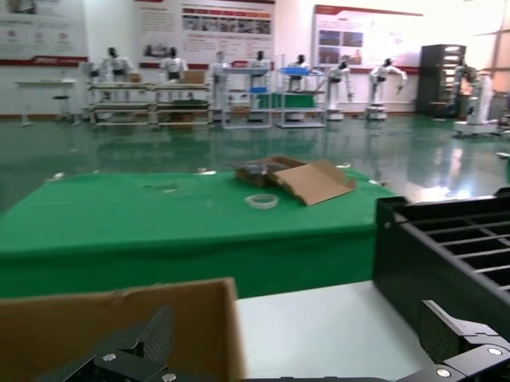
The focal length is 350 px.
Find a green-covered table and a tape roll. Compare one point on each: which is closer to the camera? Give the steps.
Green-covered table: at (179, 222), depth ≈ 91.0 cm
Tape roll: at (261, 201), depth ≈ 106.8 cm
Depths: 91.0 < 106.8
Closer: green-covered table
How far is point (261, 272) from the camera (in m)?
0.874
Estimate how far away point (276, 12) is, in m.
7.514
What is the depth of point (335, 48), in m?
7.918
